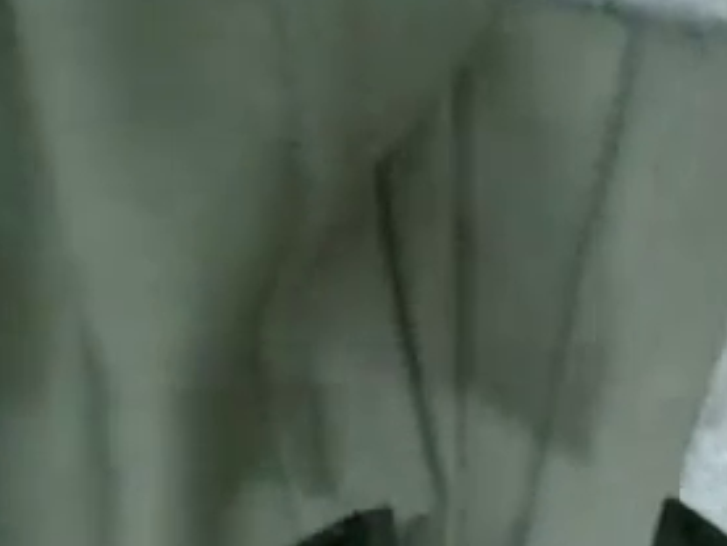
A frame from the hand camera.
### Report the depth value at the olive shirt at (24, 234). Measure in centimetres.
12.8 cm

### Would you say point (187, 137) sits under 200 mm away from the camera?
yes

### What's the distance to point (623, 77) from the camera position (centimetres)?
12.0 cm

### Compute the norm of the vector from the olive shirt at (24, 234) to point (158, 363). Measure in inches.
0.8 in

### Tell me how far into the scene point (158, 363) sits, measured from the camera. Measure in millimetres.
131 mm

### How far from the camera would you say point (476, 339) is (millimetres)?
134 mm

